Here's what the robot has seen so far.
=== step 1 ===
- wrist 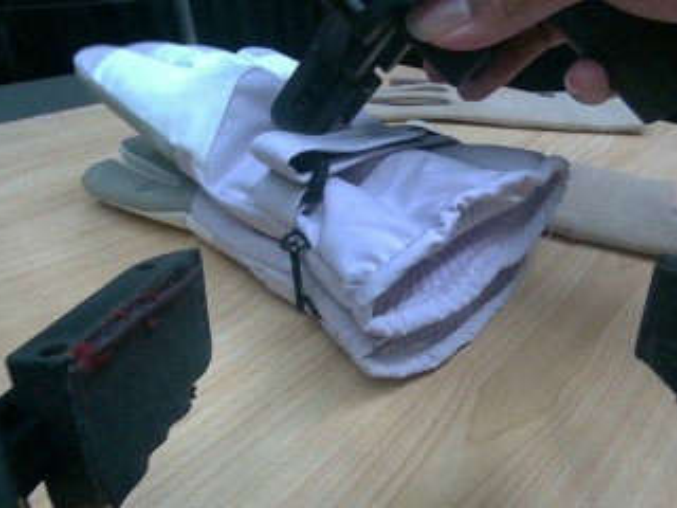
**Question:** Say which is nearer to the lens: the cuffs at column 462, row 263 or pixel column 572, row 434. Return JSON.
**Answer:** {"estimate": "pixel column 572, row 434"}

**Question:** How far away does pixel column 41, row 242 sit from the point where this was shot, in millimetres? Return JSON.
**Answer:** {"estimate_mm": 257}

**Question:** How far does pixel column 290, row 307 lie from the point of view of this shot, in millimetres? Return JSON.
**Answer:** {"estimate_mm": 201}

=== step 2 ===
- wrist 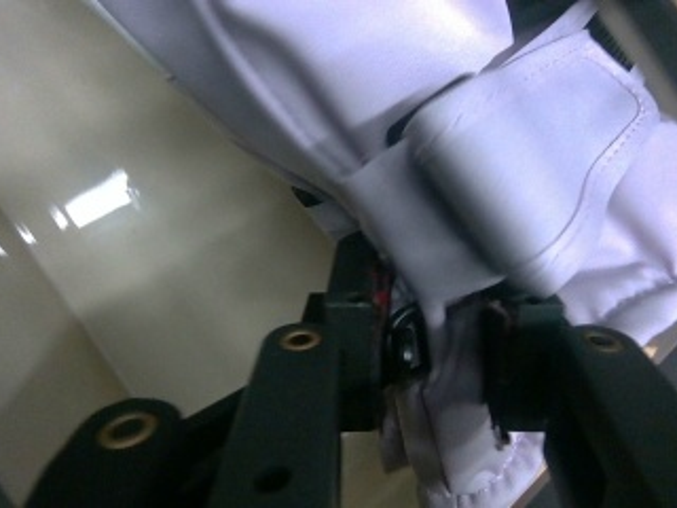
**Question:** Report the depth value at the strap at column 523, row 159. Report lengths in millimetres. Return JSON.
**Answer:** {"estimate_mm": 72}

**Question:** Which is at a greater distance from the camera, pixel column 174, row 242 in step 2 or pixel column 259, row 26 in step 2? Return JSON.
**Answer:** {"estimate": "pixel column 174, row 242 in step 2"}

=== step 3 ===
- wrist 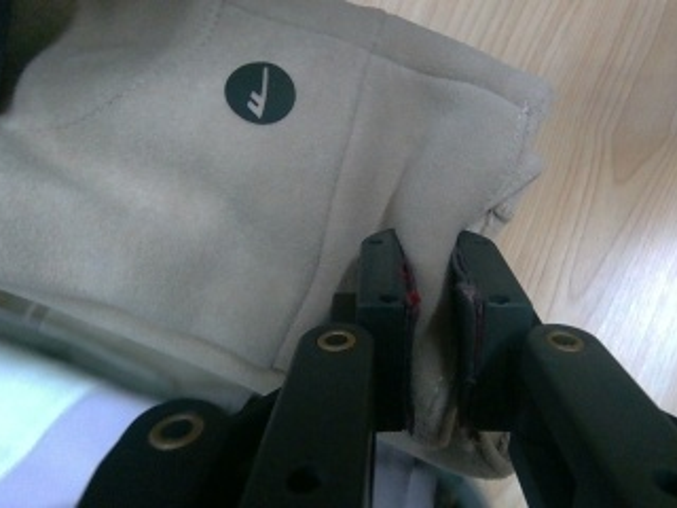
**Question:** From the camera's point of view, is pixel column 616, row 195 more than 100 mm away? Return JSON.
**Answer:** {"estimate": true}

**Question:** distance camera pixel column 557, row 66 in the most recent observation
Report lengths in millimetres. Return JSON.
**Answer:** {"estimate_mm": 220}

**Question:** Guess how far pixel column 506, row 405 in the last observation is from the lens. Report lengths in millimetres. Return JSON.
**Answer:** {"estimate_mm": 77}

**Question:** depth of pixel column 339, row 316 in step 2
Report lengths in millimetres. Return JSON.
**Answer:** {"estimate_mm": 79}

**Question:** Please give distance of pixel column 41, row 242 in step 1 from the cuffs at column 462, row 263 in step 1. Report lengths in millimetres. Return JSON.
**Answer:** {"estimate_mm": 221}

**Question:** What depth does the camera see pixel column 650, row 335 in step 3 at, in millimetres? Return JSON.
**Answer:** {"estimate_mm": 180}

